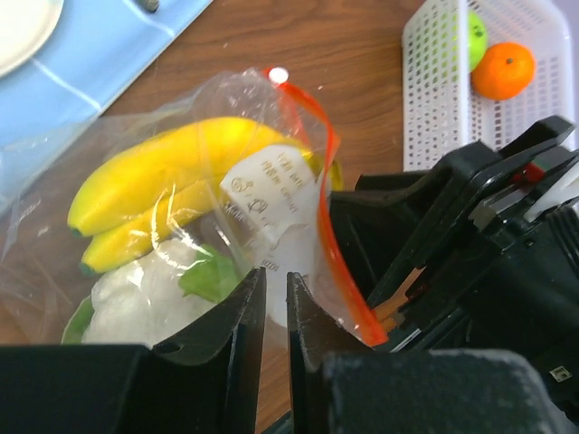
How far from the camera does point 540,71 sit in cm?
49.0

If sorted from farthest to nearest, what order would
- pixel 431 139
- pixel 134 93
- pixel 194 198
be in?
1. pixel 431 139
2. pixel 134 93
3. pixel 194 198

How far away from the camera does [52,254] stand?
234 millimetres

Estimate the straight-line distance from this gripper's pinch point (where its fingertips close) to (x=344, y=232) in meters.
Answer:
0.07

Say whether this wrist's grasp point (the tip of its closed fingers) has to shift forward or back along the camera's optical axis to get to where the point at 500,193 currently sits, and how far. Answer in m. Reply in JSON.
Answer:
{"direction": "back", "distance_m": 0.019}

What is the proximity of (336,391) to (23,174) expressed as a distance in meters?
0.26

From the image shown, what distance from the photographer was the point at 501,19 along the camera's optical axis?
452mm

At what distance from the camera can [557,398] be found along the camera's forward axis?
0.429 ft

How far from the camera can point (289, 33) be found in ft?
1.14

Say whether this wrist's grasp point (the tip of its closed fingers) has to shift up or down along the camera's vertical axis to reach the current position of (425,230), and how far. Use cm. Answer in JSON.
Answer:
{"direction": "up", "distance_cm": 2.0}

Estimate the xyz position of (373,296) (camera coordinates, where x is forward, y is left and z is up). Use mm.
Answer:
(183, -40, -40)

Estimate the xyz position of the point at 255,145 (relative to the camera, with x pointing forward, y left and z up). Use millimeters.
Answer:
(233, 26, 49)

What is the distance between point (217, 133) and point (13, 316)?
0.17m

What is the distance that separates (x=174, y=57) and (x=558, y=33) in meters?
0.50

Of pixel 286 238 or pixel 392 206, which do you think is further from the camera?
pixel 286 238

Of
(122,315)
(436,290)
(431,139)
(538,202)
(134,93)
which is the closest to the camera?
(538,202)

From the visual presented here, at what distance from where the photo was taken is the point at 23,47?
0.726 ft

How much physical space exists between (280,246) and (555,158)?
0.14 meters

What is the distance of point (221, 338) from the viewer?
7.9 centimetres

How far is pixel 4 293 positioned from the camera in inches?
8.63

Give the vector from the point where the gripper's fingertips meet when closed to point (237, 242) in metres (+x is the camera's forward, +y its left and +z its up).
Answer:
(0.072, 0.028, 0.010)

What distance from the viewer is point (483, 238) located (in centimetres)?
13.2

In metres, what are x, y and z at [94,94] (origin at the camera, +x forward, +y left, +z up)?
(0.243, 0.140, 0.087)

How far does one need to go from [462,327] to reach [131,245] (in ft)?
1.43

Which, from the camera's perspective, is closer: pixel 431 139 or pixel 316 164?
pixel 316 164

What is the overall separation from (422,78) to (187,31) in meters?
0.26

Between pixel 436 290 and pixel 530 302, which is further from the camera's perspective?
pixel 436 290
